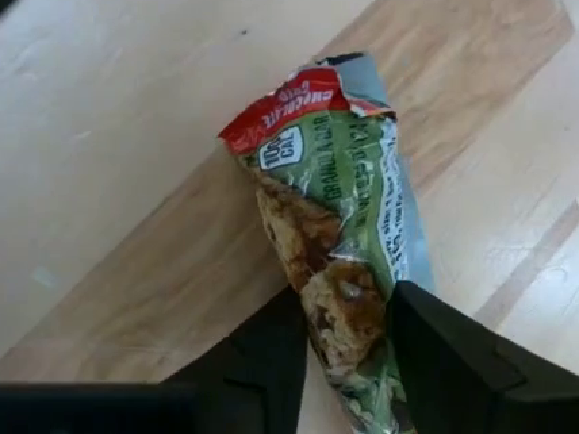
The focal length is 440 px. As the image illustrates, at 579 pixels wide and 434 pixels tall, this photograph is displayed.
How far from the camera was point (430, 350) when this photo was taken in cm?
7.7

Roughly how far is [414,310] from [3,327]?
84 mm

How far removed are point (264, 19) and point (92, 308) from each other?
72mm

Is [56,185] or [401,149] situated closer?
[56,185]

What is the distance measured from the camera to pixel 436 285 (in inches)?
4.95

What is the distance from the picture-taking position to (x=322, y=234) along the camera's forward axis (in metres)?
0.09

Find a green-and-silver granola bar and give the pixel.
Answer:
(337, 183)

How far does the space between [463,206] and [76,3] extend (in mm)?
104

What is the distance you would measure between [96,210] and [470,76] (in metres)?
0.10

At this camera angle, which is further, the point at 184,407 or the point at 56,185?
the point at 56,185

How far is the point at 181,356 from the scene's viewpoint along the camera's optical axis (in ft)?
0.34

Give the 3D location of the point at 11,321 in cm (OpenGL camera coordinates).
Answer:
(-5.7, -2.1, -9.2)

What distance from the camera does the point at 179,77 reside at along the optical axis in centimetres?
9.2

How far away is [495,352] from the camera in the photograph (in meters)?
0.07

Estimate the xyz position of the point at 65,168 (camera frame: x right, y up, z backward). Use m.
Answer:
(-0.044, 0.010, -0.089)

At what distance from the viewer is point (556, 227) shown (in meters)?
0.14

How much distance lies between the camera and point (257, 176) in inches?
3.47
